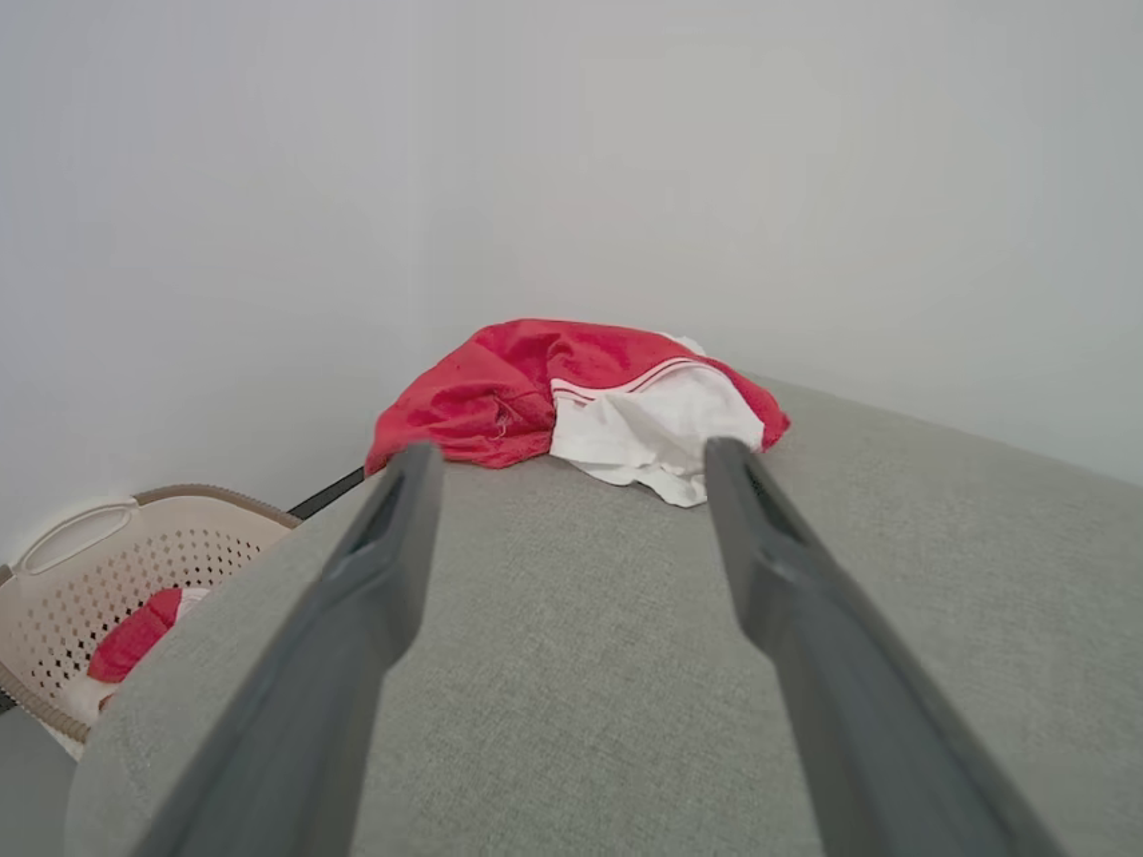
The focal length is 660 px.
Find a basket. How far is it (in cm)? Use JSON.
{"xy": [111, 579], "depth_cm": 60.5}
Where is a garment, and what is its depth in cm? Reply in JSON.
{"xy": [580, 404], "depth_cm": 41.2}
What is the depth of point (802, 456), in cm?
41.9
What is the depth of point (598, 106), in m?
0.662
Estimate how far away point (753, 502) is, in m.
0.085
